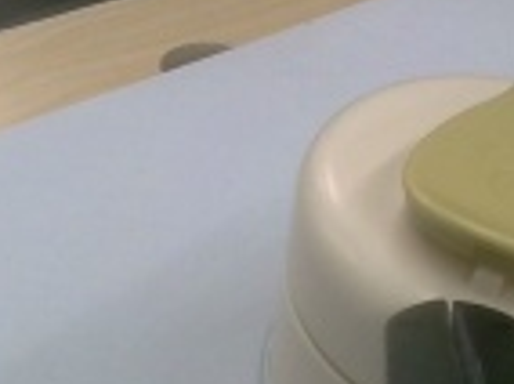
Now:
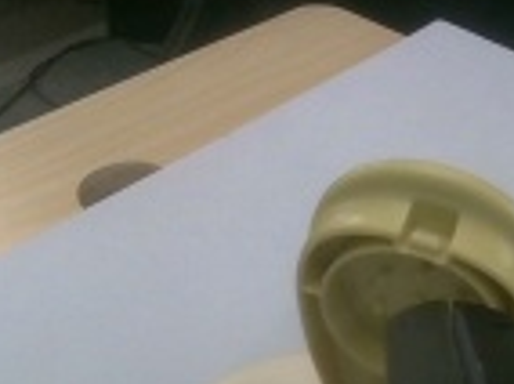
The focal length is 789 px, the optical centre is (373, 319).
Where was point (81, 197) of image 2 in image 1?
[161, 65]
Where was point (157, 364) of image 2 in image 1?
[239, 205]
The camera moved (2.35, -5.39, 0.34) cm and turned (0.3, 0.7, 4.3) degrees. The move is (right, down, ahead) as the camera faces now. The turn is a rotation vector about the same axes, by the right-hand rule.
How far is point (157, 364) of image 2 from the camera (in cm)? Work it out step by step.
Same point in image 1: (239, 205)
Lens distortion: small
Without the rotation = (239, 205) rotated by (-0.3, -0.7, -4.3) degrees = (221, 220)
Disparity in y = 220 − 364 = -144 px
Pixels from centre = 220 − 319 = -99 px
Depth = (focal length × move down − pixels from centre × move ahead) ÷ disparity = (789 × (-5.39) − (-99) × 0.34) ÷ (-144) = (-4252.71 − (-33.66)) ÷ (-144) = -4219.05 ÷ (-144) = 29.3 cm
